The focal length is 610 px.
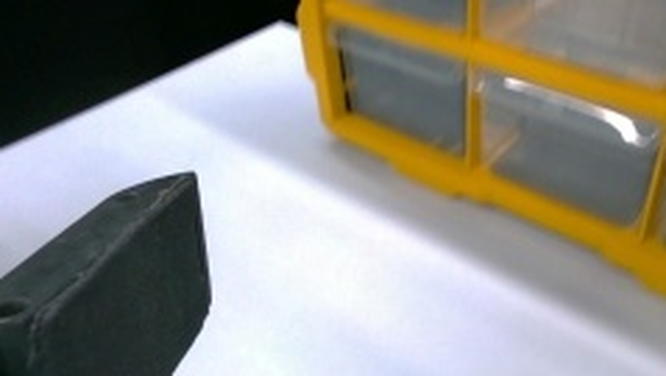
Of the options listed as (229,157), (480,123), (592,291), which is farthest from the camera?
(229,157)

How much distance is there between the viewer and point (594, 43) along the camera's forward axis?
0.29 meters

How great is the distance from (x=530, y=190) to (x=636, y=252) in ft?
0.25

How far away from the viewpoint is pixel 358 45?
0.41 metres

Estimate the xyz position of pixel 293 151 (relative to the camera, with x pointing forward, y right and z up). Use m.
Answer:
(0.487, -0.029, 0.029)

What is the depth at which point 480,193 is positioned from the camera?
0.40m

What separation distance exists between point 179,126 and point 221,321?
22.5 centimetres

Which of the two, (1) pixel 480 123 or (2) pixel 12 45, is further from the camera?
(2) pixel 12 45

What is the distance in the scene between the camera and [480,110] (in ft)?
1.21

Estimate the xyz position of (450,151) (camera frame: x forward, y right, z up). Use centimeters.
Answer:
(41.2, 8.1, 2.5)

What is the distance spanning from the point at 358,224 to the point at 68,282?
343 mm

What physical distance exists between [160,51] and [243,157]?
1.22 meters

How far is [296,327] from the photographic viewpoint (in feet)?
1.15

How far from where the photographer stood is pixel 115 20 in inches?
58.54

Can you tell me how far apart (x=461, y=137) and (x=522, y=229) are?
0.07m

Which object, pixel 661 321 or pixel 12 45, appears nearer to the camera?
pixel 661 321

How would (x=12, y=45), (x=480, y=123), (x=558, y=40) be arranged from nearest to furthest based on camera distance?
(x=558, y=40), (x=480, y=123), (x=12, y=45)

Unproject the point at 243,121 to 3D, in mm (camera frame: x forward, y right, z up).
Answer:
(534, -74, 58)

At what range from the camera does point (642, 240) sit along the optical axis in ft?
1.06

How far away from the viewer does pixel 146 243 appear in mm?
84

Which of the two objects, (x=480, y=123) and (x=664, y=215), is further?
(x=480, y=123)

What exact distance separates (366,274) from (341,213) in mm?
61

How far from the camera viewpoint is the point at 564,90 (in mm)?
309
